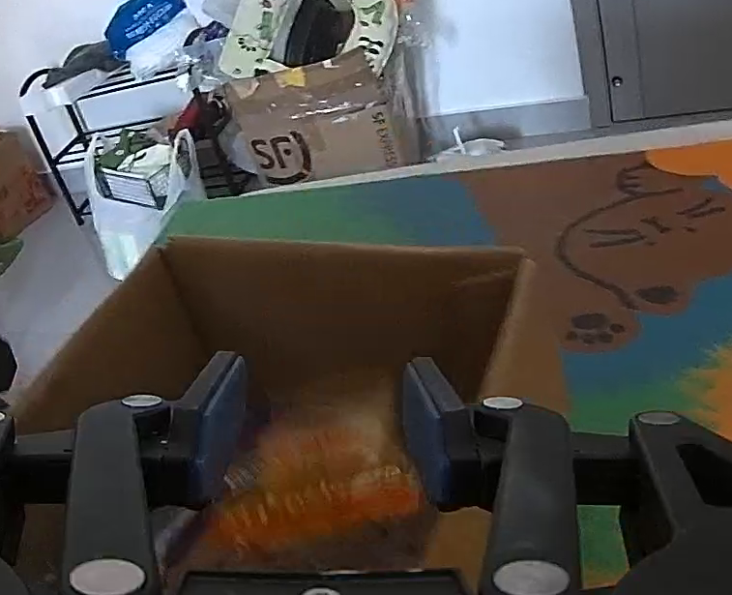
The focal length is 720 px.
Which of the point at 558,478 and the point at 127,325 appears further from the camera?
the point at 127,325

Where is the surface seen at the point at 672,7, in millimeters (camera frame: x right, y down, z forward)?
(804, -719, 1643)

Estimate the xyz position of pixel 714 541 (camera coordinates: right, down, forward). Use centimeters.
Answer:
(3.5, 2.5, 6.4)

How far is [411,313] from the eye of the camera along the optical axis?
0.854ft

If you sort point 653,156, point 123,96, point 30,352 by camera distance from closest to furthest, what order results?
point 653,156 < point 30,352 < point 123,96

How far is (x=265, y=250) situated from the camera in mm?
271

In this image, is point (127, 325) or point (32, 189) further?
point (32, 189)

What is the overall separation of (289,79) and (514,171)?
4.068 feet

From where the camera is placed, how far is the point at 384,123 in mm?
1679

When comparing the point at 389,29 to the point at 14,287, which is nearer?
the point at 389,29

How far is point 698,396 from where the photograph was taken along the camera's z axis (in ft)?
0.949

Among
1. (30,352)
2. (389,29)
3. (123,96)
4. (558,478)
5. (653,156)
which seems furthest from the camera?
(123,96)

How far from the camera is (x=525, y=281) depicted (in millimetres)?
210

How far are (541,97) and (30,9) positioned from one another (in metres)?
1.590

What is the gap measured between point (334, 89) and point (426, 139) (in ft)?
1.409

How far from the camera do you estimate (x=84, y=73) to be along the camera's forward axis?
1922 millimetres

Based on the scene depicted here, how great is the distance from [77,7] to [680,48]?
5.745 feet

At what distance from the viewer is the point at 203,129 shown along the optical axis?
1906 mm

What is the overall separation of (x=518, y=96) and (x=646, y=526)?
6.350ft

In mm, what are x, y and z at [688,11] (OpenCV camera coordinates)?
(847, -710, 1639)

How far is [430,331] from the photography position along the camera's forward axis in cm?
26.0

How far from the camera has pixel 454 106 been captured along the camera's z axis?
194.9 centimetres

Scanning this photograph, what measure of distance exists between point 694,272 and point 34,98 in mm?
2074
